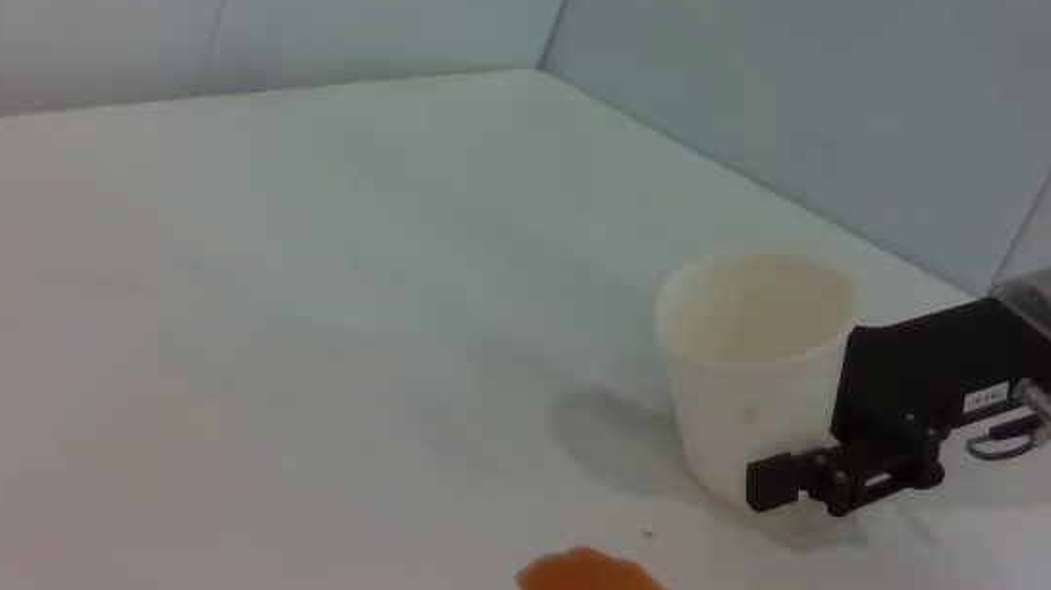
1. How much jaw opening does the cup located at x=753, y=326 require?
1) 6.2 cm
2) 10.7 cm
1
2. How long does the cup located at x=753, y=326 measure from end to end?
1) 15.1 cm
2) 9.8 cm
2
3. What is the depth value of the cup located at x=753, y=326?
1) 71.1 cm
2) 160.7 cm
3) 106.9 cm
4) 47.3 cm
4
